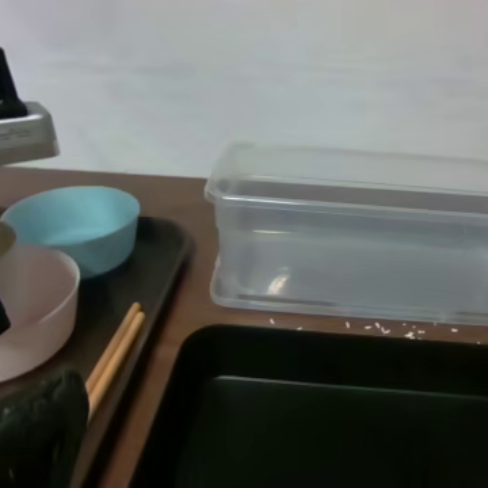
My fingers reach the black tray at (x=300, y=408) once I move 0 inches right, 6 inches down and 6 inches forward.
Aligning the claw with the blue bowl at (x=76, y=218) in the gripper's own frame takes 9 inches left and 4 inches down.
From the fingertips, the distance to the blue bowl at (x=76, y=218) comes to 17 inches.
